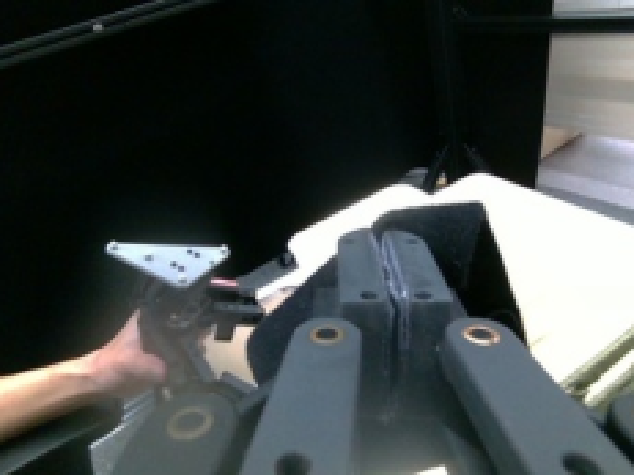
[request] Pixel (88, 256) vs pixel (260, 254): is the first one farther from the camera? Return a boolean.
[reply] False
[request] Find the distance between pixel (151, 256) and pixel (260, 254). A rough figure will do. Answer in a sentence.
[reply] They're about 1.1 metres apart.
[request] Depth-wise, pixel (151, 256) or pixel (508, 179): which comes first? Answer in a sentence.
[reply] Pixel (151, 256) is nearer.
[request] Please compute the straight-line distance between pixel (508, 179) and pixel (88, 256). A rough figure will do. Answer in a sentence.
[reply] I'd say 1.4 metres.
